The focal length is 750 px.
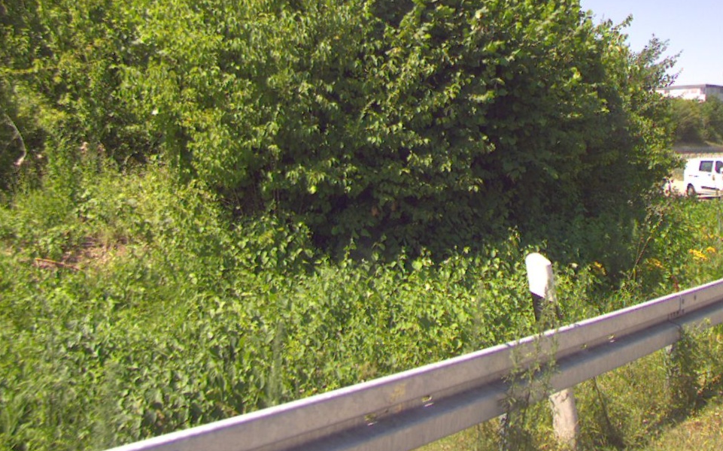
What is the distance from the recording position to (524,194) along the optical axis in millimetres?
10875

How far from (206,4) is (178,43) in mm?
1204

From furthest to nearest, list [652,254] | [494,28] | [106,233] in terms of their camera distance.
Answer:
[652,254]
[494,28]
[106,233]

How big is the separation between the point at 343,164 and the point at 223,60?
1.82 m

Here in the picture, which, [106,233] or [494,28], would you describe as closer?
[106,233]

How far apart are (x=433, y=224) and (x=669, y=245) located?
4.87 metres

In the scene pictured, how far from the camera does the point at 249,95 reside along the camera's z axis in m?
7.33

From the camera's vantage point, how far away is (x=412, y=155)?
7583mm

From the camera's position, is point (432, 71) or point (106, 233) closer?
point (106, 233)

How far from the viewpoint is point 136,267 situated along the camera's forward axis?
634cm

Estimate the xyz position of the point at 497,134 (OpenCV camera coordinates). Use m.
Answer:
(1.76, -1.14, 9.61)

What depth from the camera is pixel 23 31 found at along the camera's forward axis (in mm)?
11218

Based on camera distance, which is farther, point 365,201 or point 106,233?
point 365,201

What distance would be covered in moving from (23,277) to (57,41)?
6.60 m

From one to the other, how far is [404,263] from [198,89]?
2.89m

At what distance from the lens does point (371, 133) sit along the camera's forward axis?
758 cm

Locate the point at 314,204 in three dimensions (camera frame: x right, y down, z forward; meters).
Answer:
(-0.50, -0.23, 8.02)

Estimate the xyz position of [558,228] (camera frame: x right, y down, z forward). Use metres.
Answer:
(2.74, 0.03, 10.46)

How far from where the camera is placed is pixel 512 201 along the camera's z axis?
10.6 m

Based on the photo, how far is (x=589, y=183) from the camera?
42.9 feet

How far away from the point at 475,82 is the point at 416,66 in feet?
3.60

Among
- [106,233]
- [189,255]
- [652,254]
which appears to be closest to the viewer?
[189,255]

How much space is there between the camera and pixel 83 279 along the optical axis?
602 centimetres
